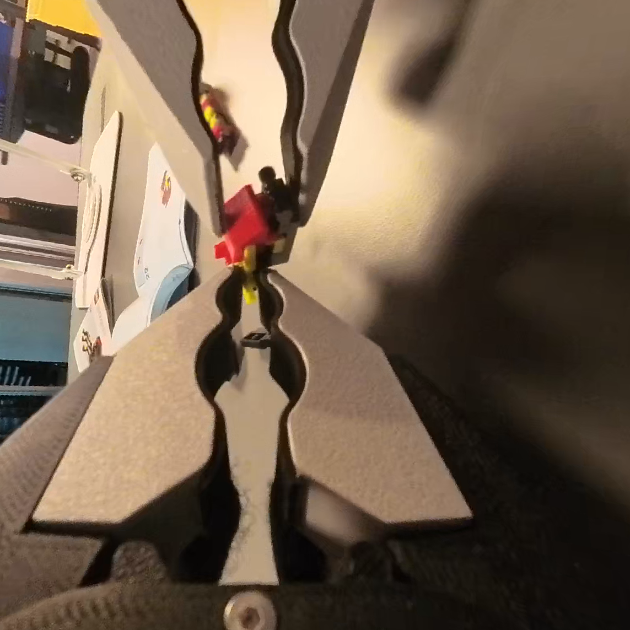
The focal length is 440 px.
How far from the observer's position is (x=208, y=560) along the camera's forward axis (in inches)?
7.42

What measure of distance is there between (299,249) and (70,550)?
13.6cm

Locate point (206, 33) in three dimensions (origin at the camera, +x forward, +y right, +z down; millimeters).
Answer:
(287, -75, -186)

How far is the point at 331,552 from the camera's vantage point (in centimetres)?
7.6

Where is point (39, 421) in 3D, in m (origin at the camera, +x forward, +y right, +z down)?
(0.074, -0.050, 0.019)

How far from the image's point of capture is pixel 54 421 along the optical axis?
7.4cm

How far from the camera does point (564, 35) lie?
4.22 inches

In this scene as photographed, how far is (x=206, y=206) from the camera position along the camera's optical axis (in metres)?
0.12

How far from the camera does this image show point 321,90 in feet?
0.38

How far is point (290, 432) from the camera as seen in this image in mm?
78

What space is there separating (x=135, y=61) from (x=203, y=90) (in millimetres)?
186

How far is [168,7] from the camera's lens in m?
0.10

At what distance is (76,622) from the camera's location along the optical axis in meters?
0.05

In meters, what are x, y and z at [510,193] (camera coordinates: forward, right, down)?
(0.112, 0.044, -0.028)

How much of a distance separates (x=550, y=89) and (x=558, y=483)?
85 mm
